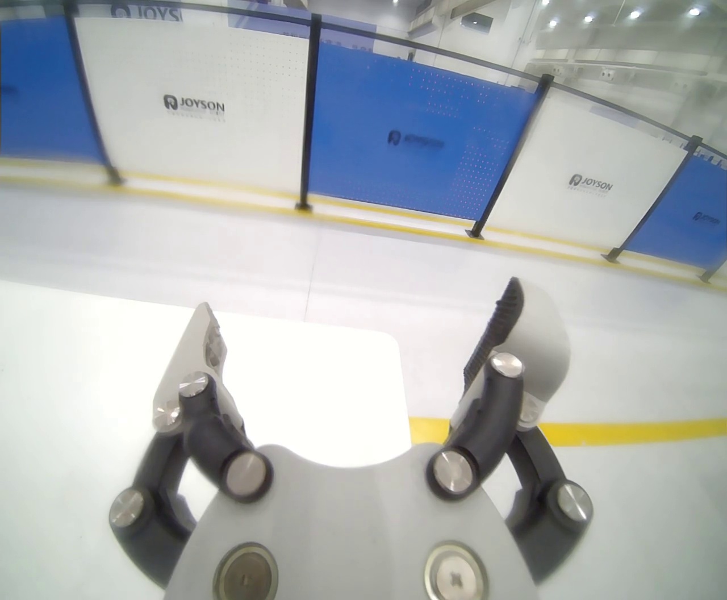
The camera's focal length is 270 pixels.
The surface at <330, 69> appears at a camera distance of 156.1 cm.
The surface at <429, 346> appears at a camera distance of 131.8 cm.
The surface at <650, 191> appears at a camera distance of 201.7 cm.
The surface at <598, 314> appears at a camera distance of 171.1 cm.
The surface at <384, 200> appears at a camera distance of 209.6 cm.
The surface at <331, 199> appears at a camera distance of 208.6 cm.
